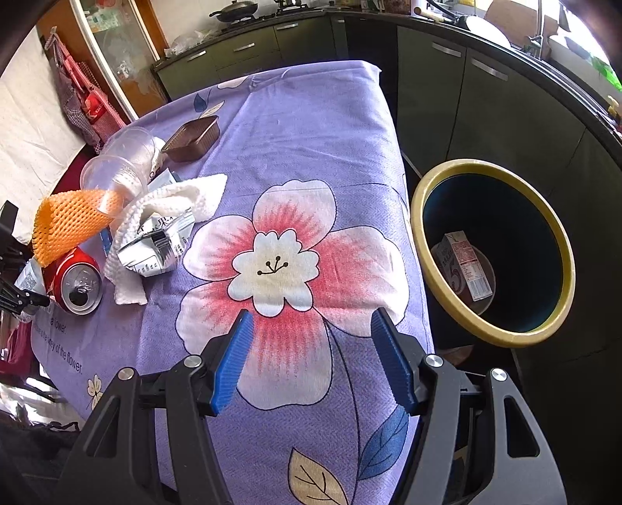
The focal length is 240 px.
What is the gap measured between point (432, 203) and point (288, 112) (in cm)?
21.7

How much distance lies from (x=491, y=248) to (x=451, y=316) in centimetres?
22.9

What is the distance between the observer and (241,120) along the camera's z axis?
0.930 ft

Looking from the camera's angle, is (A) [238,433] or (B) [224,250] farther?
(B) [224,250]

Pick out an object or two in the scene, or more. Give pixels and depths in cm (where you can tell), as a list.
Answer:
- silver foil packet [156,249]: 13.3 cm
- trash bin [422,218]
- can [76,282]
- brown tray [193,138]: 24.6 cm
- white cloth [171,202]: 15.7 cm
- carton [463,264]: 29.4 cm

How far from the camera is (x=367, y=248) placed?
0.159 metres

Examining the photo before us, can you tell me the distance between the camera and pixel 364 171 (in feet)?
0.638

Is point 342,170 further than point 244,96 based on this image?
No

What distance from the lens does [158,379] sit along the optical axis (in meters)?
0.067

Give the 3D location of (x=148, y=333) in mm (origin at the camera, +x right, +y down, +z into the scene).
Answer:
(-130, 63, 155)

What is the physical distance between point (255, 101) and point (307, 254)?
0.289 metres

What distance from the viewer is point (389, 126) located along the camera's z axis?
0.233 metres

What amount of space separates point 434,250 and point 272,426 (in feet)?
1.140

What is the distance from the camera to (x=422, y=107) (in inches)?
29.37

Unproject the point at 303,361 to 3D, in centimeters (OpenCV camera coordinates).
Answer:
(-0.3, 6.2, 13.2)

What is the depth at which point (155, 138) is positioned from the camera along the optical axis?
0.805 ft

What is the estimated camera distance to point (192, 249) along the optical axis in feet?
0.608
